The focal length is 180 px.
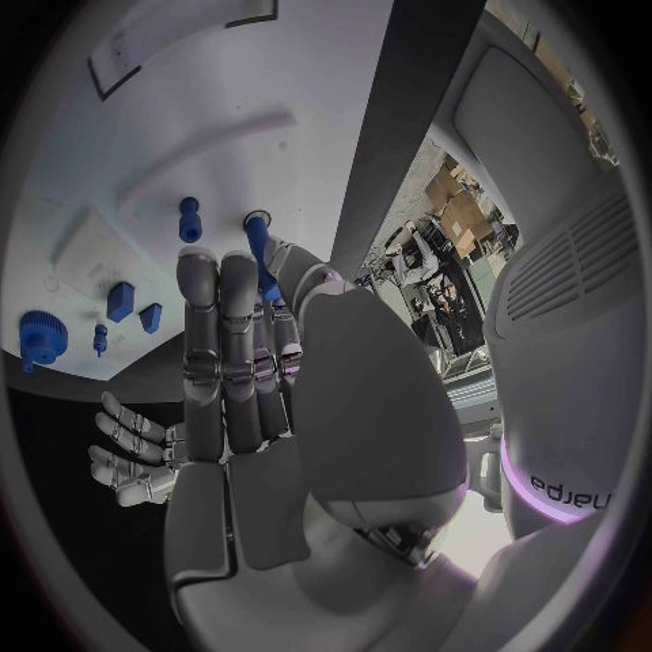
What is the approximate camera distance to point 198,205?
0.089 metres

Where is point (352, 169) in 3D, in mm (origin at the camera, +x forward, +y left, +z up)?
(136, -27, 109)

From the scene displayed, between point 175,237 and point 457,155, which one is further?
point 457,155

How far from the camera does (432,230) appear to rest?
7.161ft

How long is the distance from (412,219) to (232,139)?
2.569 m

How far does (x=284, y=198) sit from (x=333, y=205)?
57mm

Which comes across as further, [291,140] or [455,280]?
[455,280]

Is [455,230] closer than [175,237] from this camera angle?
No

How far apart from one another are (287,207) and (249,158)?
5.1 cm

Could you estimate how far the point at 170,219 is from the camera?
0.083 meters

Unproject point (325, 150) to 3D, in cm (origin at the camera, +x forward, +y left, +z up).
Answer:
(10.7, -0.3, 9.9)

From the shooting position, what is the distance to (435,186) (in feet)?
4.980

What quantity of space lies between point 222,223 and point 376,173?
0.474ft

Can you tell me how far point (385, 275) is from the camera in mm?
2946

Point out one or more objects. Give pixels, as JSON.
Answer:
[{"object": "slim blue plastic peg", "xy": [257, 250]}]

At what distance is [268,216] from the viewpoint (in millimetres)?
127

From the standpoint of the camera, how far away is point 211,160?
7.2cm

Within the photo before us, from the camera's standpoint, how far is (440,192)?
149.3cm
